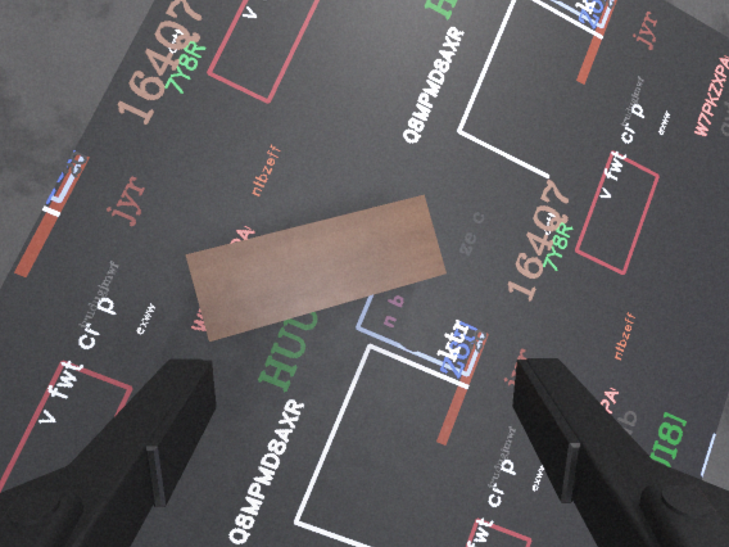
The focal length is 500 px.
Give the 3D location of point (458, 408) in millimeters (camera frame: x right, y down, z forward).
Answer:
(42, 61, 223)

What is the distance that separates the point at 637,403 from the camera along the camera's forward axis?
0.237 m

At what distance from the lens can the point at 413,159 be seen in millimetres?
226

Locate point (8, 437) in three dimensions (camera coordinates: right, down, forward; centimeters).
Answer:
(-13.6, 6.2, 19.5)

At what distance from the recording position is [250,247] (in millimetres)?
172

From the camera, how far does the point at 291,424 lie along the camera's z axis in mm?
211

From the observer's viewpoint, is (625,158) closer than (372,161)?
No

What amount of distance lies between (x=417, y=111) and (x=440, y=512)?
181 mm

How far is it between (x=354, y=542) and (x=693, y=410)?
0.575 feet

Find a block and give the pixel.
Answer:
(315, 266)

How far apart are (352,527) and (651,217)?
0.667 feet

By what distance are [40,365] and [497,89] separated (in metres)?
0.229

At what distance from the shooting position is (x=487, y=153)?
231mm

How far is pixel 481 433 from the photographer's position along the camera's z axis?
0.224 m

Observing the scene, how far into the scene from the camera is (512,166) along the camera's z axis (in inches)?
9.18

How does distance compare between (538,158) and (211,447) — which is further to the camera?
(538,158)

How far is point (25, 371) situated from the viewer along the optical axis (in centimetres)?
19.7
